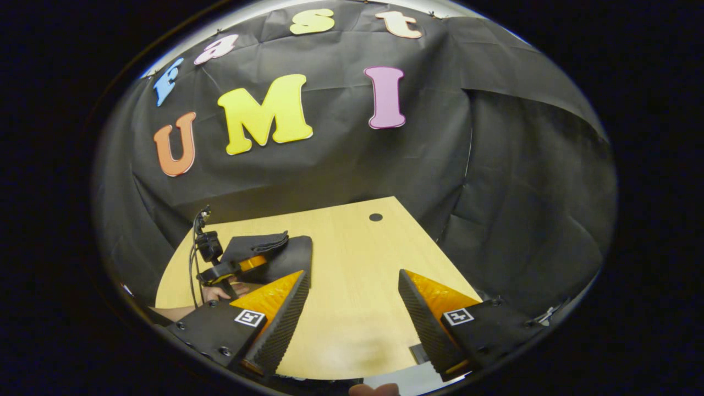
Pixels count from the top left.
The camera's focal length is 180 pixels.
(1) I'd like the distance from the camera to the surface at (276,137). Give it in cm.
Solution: Depth: 59.7cm.
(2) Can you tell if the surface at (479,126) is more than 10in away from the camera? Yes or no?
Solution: Yes
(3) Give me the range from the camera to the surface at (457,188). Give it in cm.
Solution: I'd estimate 85.4cm.
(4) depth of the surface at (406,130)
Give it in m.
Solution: Around 0.691m.
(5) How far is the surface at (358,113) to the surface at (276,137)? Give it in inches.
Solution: Roughly 13.0in.
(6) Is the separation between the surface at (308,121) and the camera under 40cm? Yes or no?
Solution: No
